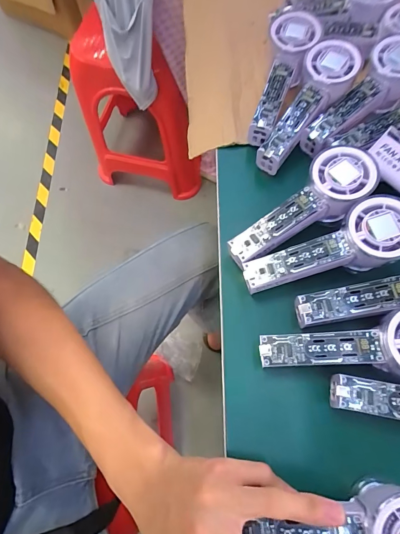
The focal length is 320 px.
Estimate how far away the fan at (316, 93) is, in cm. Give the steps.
Edge pixels: (344, 40), (273, 176)
Actual size ≈ 16.2 cm
Size in the image = sqrt((344 - 273)^2 + (176 - 40)^2) = 153 px
Depth = focal length * actual size / size in the image = 320 * 16.2 / 153 = 33.9 cm
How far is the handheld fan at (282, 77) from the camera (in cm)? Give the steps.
Edge pixels: (287, 5), (259, 146)
Actual size ≈ 15.8 cm
Size in the image = sqrt((287 - 259)^2 + (146 - 5)^2) = 144 px
Depth = focal length * actual size / size in the image = 320 * 15.8 / 144 = 35.1 cm
